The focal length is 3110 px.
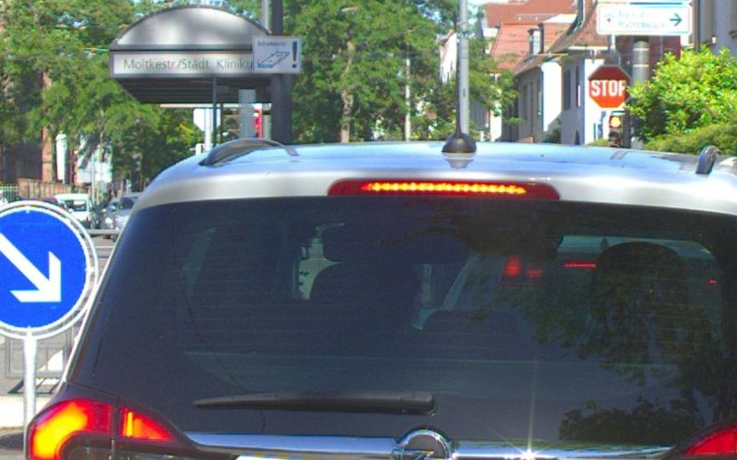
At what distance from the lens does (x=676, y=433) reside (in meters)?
5.78

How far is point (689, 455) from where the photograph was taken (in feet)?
19.3

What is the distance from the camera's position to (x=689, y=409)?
5860mm

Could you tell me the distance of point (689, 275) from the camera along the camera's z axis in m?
5.84

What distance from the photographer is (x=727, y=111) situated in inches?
2268

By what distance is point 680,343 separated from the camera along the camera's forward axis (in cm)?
588

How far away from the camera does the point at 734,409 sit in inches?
230

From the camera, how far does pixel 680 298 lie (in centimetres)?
589

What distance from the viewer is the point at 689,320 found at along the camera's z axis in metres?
5.87
